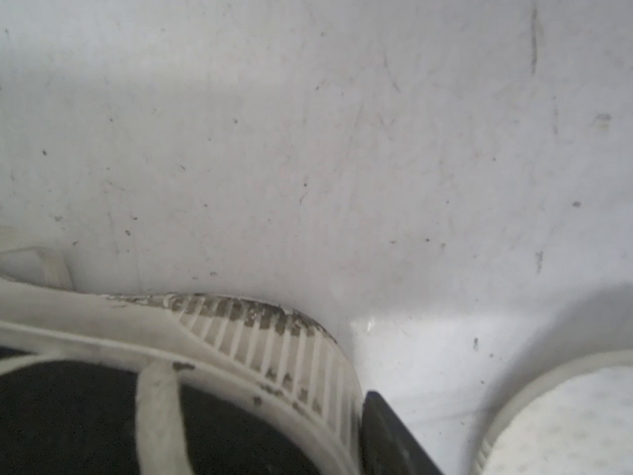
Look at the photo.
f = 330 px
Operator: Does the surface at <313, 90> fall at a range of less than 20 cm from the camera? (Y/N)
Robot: Y
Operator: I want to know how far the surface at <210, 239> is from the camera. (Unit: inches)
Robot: Approx. 4.1 in
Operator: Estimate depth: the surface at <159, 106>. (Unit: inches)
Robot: Approx. 3.5 in
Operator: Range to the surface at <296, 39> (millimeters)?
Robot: Approx. 86 mm
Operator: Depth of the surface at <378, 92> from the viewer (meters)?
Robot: Approx. 0.092 m
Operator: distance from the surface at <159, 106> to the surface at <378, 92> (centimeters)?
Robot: Approx. 6.2 cm
